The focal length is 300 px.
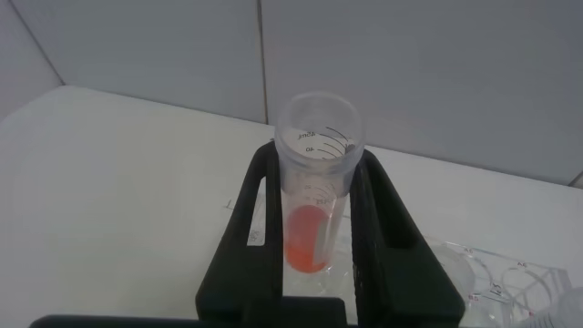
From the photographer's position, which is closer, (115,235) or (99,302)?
(99,302)

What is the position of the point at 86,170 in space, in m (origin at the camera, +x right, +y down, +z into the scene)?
(-0.268, 0.005, 0.389)

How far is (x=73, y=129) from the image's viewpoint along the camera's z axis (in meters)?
0.451

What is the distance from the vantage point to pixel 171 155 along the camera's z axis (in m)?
0.408

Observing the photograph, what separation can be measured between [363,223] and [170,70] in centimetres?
43.0

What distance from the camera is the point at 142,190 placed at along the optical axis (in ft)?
1.192

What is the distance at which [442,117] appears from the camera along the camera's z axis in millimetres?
352

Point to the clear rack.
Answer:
(510, 287)

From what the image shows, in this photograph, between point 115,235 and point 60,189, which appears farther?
point 60,189

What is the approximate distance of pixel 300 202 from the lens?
0.396 feet

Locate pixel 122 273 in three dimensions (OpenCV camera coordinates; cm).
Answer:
(-16.4, 10.5, 28.8)

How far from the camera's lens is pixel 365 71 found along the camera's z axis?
344 mm

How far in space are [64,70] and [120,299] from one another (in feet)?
1.454

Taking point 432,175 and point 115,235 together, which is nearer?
point 115,235

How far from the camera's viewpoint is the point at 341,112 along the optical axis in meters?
0.118

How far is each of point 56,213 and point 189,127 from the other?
19.8 centimetres

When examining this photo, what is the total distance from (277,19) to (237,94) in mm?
127

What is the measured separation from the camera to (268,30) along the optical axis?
1.140 ft
